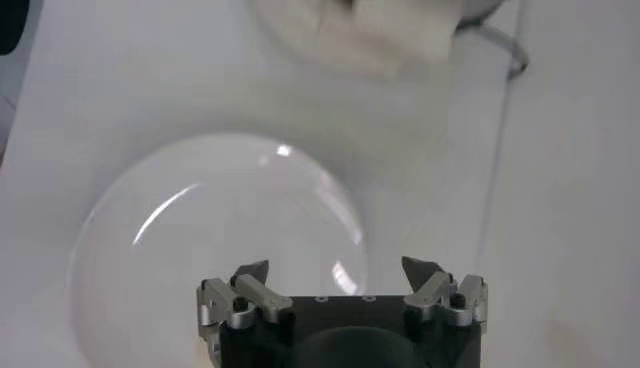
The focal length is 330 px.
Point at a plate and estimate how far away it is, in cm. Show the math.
Location: (150, 260)
Edge pixels: (70, 312), (338, 183)
Span in the image = √((338 - 70)² + (312 - 183)²) = 297 px
Real span ≈ 30.0 cm
Distance = focal length × real span / span in the image = 330 × 30.0 / 297 = 33.3 cm
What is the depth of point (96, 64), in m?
0.334
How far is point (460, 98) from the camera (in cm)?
48.7
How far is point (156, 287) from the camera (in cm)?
35.0
